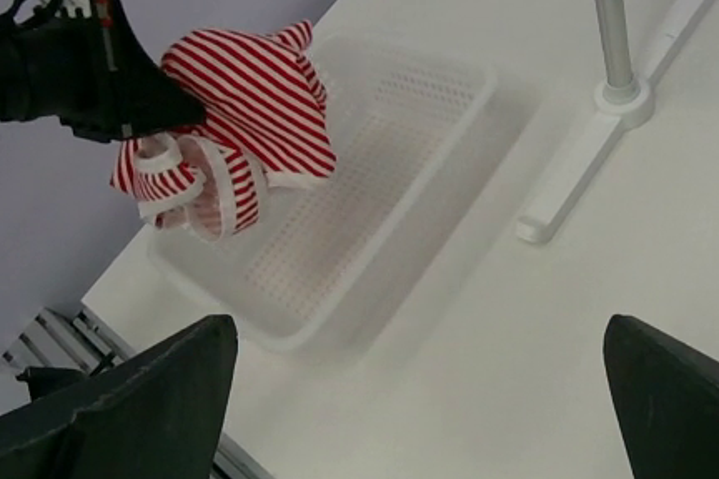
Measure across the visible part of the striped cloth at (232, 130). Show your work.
Physical size ≈ 16.0 cm
Endpoints: (120, 148), (324, 117)
Apparent size = √((324 - 120)² + (148 - 117)²) = 206 px
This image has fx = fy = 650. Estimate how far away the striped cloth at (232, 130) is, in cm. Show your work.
Distance from the camera = focal length × physical size / apparent size = 650 × 16.0 / 206 = 50.5 cm
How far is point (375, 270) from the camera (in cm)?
62.3
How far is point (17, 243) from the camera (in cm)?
80.8
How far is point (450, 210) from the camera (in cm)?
68.5
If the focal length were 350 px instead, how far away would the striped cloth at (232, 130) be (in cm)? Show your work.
Distance from the camera = focal length × physical size / apparent size = 350 × 16.0 / 206 = 27.2 cm
